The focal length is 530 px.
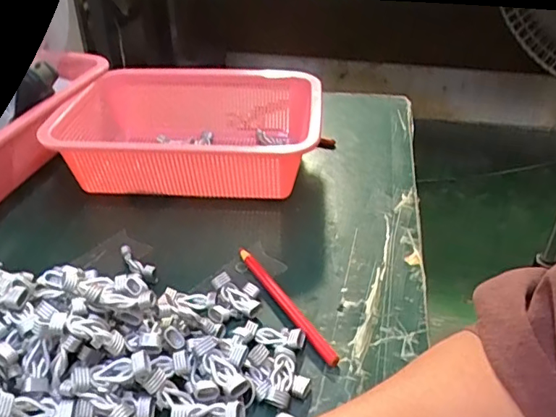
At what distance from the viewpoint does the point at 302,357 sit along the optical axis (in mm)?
372

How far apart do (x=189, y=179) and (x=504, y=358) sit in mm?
323

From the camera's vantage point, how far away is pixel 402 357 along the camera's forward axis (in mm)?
371

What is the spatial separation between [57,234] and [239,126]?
246 millimetres

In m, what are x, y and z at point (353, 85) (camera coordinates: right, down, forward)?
(0.276, -0.448, 1.939)

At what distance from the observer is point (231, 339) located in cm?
36.3

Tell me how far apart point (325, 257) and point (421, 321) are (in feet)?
0.330

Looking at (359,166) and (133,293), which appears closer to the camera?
(133,293)

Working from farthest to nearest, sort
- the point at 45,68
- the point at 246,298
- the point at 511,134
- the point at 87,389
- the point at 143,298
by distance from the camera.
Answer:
the point at 511,134, the point at 45,68, the point at 246,298, the point at 143,298, the point at 87,389

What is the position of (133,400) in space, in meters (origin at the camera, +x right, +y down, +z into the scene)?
(-0.088, 0.117, 0.323)

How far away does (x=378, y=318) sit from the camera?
1.314 ft

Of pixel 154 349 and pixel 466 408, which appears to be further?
pixel 154 349

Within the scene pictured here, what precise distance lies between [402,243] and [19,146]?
37.1cm

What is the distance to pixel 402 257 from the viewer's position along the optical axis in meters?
0.461

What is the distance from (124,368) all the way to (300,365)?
11.9 cm

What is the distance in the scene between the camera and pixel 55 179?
1.796 ft

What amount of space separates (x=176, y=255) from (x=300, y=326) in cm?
14.2

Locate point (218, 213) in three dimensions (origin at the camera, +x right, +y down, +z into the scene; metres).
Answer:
(-0.057, 0.005, 0.514)

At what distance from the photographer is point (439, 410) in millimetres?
262

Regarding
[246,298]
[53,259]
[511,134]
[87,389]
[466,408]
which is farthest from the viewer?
[511,134]

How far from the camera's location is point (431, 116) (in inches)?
86.59

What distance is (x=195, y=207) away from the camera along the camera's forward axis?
52.0 centimetres

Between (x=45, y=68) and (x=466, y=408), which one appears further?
(x=45, y=68)
